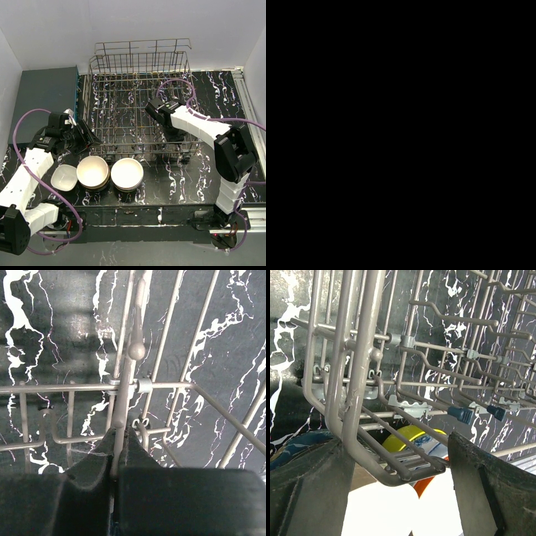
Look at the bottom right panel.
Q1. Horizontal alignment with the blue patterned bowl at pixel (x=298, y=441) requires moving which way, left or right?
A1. Left.

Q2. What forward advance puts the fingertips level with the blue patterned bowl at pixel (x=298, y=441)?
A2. 2.2 centimetres.

